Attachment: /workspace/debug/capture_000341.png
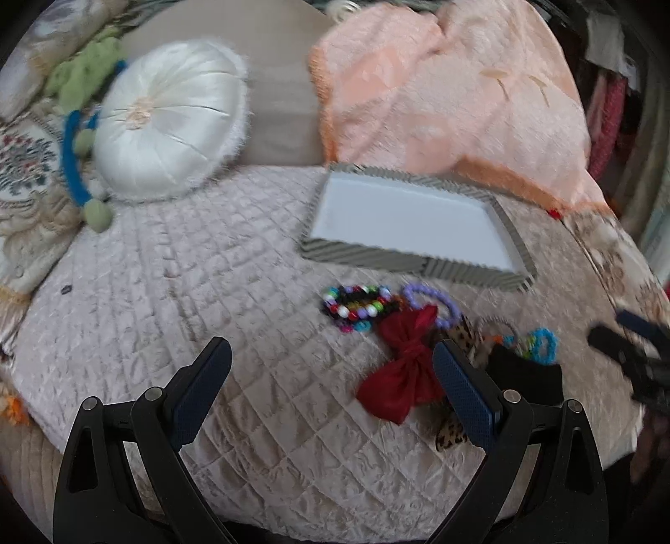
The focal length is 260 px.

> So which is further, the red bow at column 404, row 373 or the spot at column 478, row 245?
The spot at column 478, row 245.
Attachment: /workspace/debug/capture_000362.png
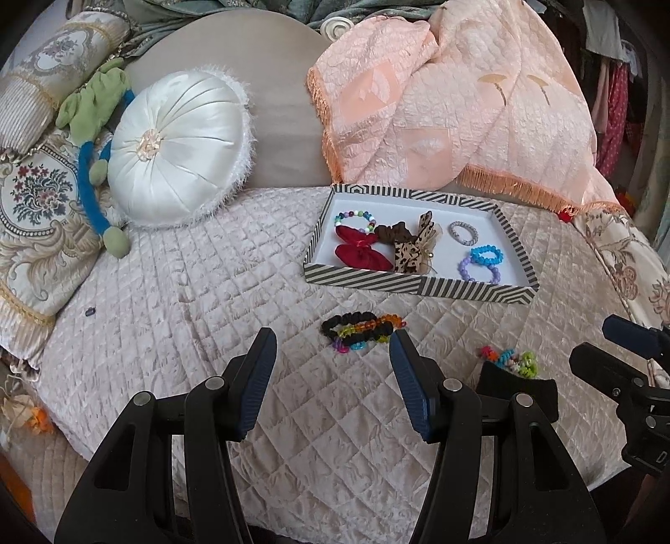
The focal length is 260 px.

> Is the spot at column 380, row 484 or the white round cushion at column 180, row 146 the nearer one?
The spot at column 380, row 484 is in front.
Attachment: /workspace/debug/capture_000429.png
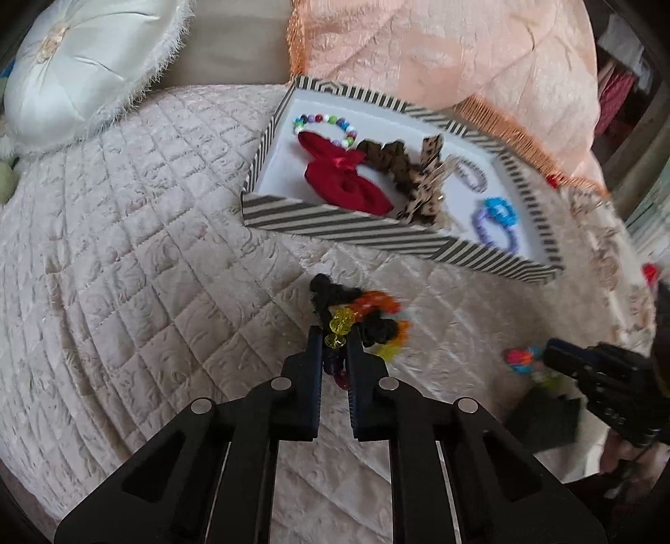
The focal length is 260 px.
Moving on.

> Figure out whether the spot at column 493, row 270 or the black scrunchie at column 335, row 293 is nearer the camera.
That's the black scrunchie at column 335, row 293.
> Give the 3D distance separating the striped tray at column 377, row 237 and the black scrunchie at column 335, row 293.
My estimate is 0.053 m.
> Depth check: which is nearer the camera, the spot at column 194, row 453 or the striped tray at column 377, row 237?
The spot at column 194, row 453 is nearer the lens.
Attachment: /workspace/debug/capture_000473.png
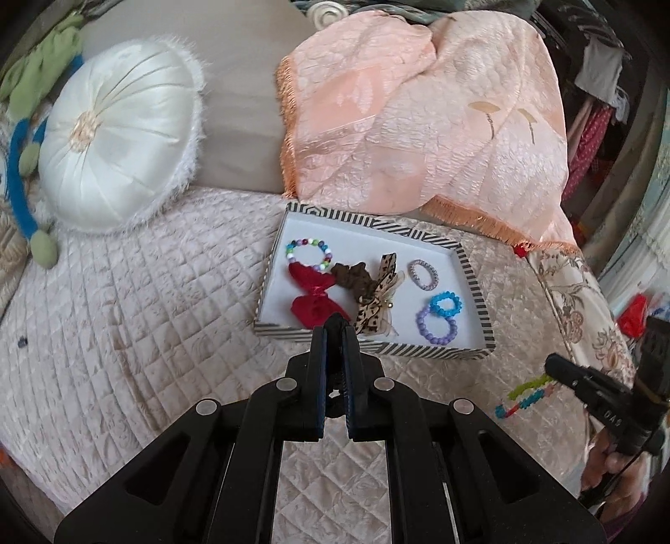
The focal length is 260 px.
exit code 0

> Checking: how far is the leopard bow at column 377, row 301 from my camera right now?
The leopard bow at column 377, row 301 sits about 0.332 m away.
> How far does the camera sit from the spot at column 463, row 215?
I'd estimate 0.515 m.
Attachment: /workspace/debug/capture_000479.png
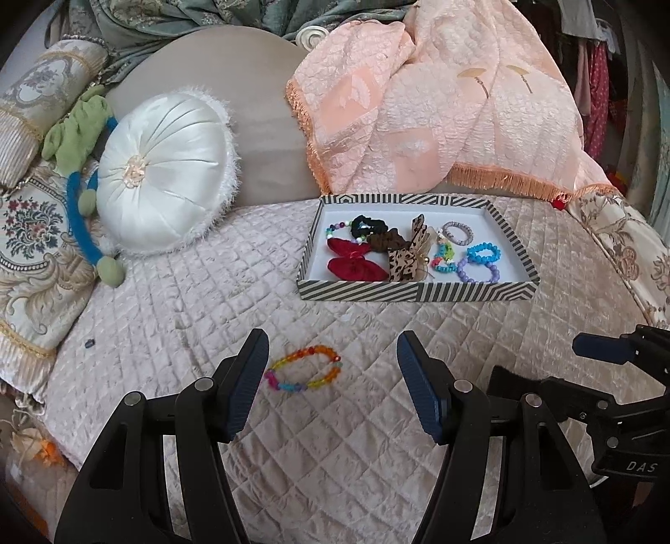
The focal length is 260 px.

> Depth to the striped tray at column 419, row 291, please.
Approximately 0.297 m.
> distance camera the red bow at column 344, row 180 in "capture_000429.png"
0.183 m or so.
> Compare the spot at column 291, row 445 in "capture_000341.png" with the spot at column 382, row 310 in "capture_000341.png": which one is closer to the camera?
Should be the spot at column 291, row 445 in "capture_000341.png".
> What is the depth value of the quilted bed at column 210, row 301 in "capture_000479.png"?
Estimated at 0.350 m.
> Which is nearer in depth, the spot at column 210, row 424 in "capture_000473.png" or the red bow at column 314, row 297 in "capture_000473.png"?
The nearer one is the spot at column 210, row 424 in "capture_000473.png".
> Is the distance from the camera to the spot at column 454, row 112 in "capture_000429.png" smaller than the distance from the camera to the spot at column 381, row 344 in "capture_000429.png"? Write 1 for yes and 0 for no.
0
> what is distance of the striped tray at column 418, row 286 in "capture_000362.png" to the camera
It's 0.308 m away.
